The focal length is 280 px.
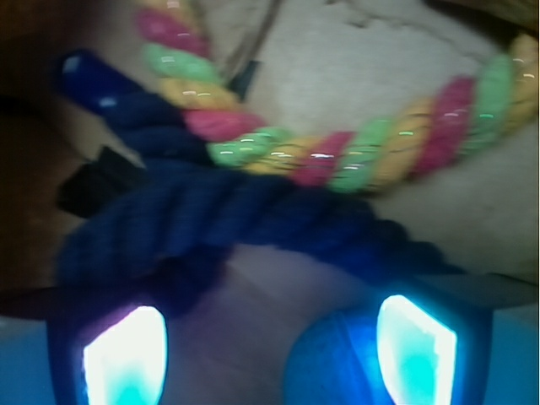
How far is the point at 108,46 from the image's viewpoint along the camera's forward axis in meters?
0.104

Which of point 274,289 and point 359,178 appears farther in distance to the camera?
point 274,289

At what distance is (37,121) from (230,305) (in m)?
0.120

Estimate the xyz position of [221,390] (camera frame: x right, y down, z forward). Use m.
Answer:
(-0.014, 0.073, 0.107)

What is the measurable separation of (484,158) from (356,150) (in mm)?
36

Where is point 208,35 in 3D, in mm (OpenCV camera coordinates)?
(-15, -55, 88)

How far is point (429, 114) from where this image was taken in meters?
0.064

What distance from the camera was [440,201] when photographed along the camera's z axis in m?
0.076

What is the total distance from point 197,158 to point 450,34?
7.7 cm

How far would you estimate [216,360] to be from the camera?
0.348ft

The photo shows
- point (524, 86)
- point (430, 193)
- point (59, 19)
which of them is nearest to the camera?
point (524, 86)

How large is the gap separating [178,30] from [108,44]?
0.150 feet

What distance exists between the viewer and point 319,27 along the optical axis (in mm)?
80

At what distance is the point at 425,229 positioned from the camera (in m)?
0.078

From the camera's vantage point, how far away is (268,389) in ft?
0.327

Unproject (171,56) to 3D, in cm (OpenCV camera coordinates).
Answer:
(-2.5, -4.3, 7.9)

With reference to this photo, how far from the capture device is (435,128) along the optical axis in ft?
0.208

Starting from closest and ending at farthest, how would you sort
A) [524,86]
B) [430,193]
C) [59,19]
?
[524,86] → [430,193] → [59,19]

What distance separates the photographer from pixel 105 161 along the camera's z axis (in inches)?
4.20

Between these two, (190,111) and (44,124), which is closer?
(190,111)

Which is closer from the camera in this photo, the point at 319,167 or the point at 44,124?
the point at 319,167

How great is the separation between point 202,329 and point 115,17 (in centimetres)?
12.6
